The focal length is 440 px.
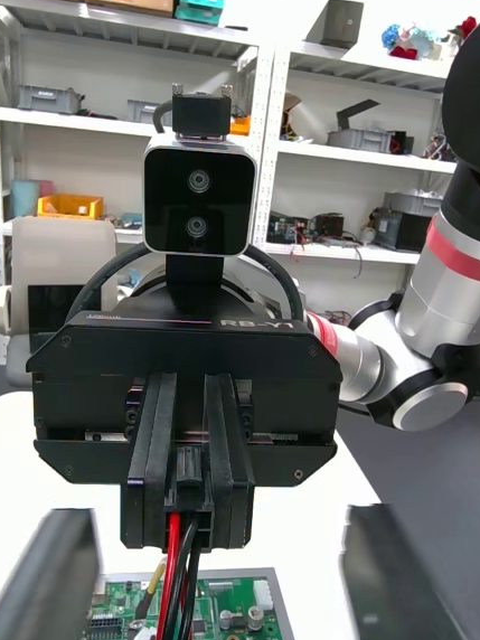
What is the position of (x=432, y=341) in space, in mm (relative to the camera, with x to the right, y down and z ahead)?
(178, 20, 408)

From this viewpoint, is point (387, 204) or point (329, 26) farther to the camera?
point (387, 204)

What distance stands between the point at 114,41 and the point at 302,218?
149.5 cm

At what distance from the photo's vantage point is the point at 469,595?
4.807 feet

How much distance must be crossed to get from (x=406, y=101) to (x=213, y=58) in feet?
4.20

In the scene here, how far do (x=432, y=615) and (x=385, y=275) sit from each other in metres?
3.35

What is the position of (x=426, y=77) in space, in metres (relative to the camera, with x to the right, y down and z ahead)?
(1.059, -1.376, 2.493)

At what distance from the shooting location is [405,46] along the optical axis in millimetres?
2395

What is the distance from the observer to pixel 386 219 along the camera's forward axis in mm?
2942

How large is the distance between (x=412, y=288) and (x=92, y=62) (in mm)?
2676

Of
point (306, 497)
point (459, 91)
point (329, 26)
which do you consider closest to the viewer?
point (459, 91)

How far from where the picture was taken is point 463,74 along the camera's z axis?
11.68 inches

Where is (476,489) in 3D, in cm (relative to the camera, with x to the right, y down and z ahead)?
(107.8, 77.7, 200.6)

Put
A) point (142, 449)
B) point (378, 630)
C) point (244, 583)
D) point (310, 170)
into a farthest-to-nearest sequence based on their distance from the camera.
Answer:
1. point (310, 170)
2. point (244, 583)
3. point (142, 449)
4. point (378, 630)

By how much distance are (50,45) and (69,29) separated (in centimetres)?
18.7

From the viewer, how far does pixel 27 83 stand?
7.901ft

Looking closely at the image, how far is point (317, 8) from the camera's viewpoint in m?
2.50

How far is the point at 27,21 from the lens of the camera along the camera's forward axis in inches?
86.83

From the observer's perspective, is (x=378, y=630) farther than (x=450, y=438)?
No

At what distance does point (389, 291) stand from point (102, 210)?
2.11 m

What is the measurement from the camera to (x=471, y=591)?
1480 mm

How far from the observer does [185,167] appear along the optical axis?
16.2cm

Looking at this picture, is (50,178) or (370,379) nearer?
(370,379)
